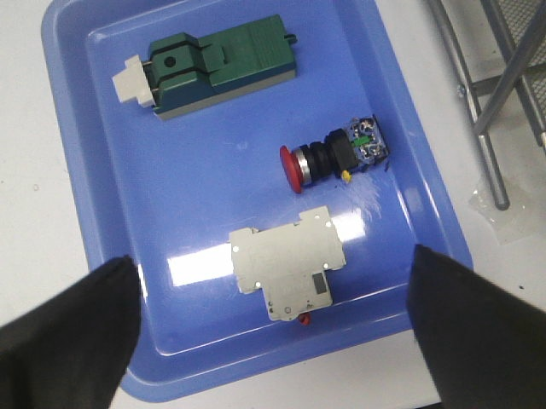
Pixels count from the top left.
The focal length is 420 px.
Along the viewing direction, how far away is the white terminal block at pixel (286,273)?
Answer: 293 mm
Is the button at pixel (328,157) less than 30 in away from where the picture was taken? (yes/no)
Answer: yes
